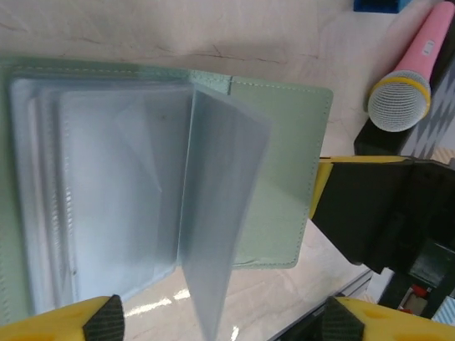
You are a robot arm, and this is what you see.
Input: The pink microphone seen at (399, 100): does the gripper go up or down in its camera picture to point straight at it?
Output: up
Input: Going 4 in along the direction the fingers point: short of the pink microphone seen at (399, 100) still?
Output: yep
Input: Horizontal alignment with the blue block requires moving which way, left or right?
Output: right
Input: Do I correct left or right to get aligned with the pink microphone seen at (399, 100)?
Output: right
